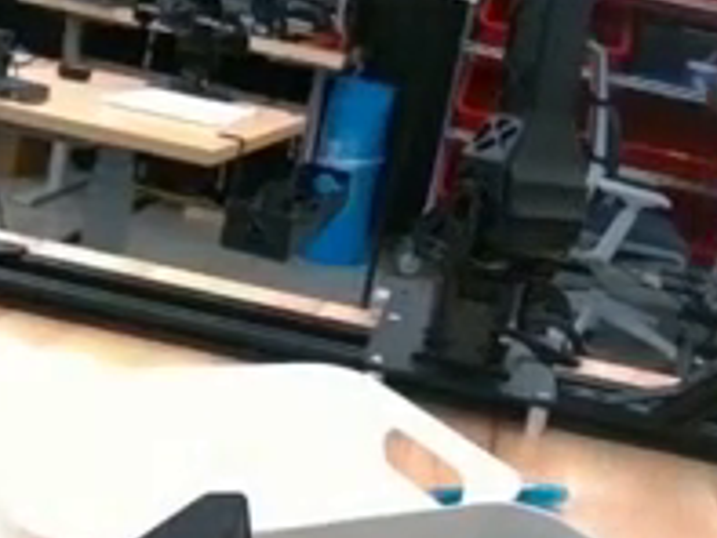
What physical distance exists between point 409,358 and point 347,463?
10.07 inches

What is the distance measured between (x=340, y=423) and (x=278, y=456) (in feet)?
0.113

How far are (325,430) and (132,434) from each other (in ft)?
0.294

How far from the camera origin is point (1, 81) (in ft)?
6.918

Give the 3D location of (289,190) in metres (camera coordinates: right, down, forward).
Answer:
(-0.142, -0.159, 2.484)

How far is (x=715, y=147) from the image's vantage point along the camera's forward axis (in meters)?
4.368

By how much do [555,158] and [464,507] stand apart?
359 mm

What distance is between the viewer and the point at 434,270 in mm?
772

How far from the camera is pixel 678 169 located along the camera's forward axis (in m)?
4.352

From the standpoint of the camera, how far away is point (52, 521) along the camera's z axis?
363mm

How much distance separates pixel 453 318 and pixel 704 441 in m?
0.183

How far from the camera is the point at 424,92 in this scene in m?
4.721

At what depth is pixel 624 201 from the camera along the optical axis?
3819mm

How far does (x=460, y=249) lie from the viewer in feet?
2.466

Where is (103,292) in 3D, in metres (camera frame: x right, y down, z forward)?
(-0.176, 0.018, 0.826)

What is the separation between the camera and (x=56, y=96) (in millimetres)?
2143

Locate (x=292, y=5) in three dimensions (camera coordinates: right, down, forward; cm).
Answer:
(-25.0, -101.8, 467.7)
